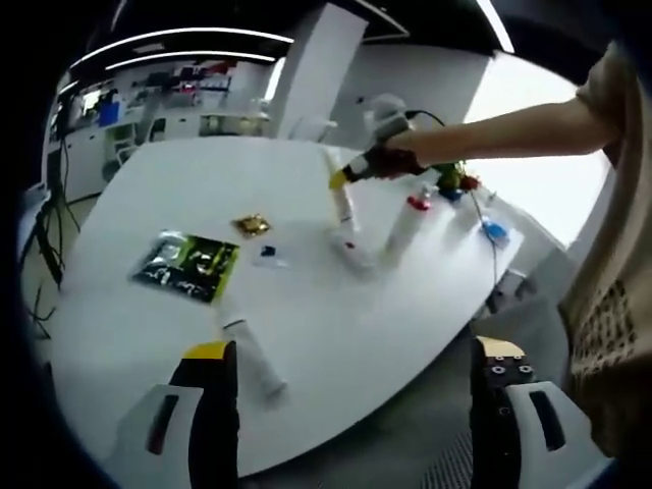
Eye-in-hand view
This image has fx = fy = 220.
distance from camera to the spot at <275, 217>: 42 cm
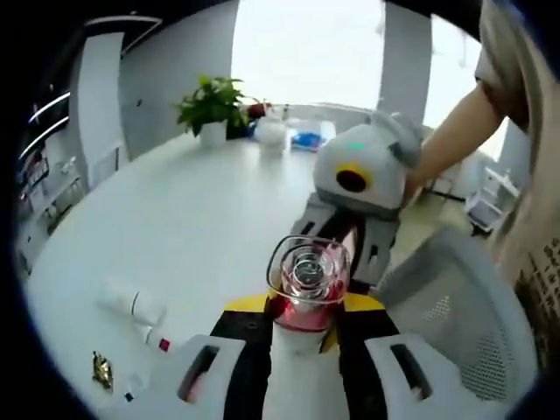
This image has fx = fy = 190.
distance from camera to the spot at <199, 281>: 25 cm
